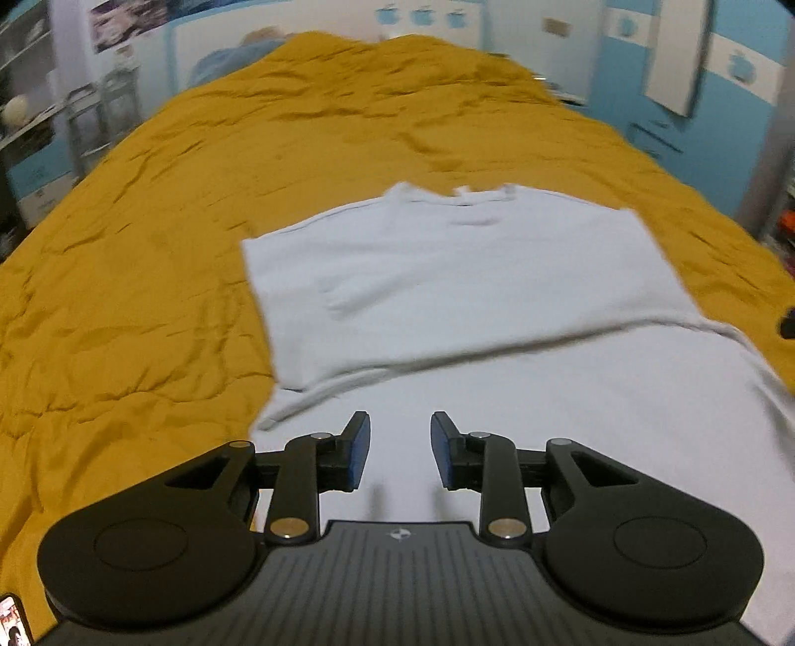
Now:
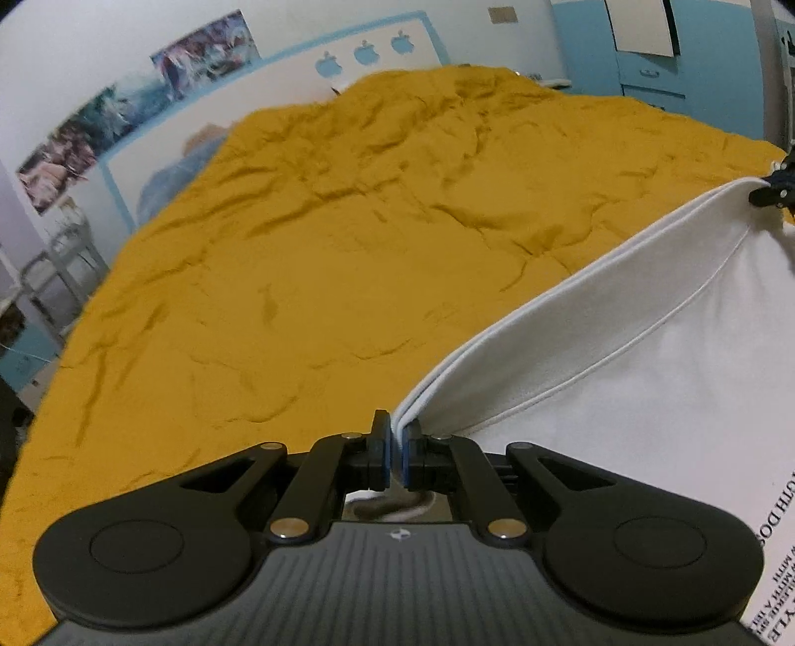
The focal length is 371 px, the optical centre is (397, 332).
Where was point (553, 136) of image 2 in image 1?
[521, 126]
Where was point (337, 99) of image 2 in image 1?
[380, 45]
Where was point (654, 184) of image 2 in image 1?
[560, 169]
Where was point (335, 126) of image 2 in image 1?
[369, 65]
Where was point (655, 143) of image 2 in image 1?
[592, 154]
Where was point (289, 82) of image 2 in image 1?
[349, 15]
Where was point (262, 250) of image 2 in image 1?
[281, 130]
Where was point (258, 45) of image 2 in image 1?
out of view
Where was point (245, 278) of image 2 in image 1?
[264, 141]
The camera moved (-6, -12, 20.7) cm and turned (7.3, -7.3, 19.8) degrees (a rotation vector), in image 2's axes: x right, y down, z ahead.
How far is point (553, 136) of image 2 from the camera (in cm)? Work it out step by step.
Same point in image 1: (521, 126)
Lens distortion: too large to triangulate
Depth by eye ≈ 54.8 cm
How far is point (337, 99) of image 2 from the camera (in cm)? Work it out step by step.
Same point in image 1: (380, 45)
Lens distortion: too large to triangulate
Depth by eye ≈ 106.0 cm
